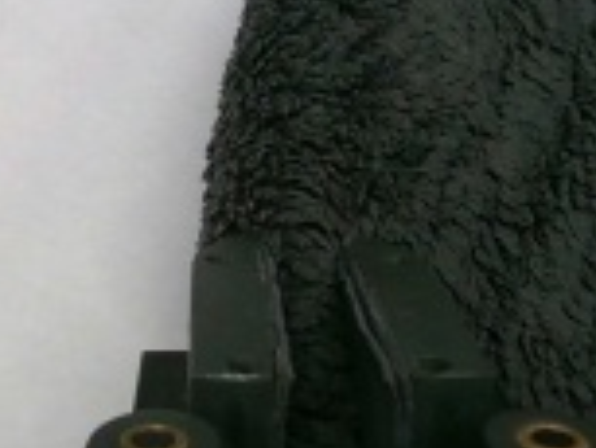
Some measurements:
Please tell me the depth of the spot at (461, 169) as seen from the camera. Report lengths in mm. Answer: 134 mm or so.
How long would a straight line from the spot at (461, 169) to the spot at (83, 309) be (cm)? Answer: Estimated: 6.6 cm.
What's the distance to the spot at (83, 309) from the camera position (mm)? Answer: About 142 mm.
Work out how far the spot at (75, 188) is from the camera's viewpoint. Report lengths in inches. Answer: It's about 6.0 in away.
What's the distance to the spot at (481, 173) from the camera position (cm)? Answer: Approximately 13.4 cm.
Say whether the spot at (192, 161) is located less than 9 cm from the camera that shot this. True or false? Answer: False
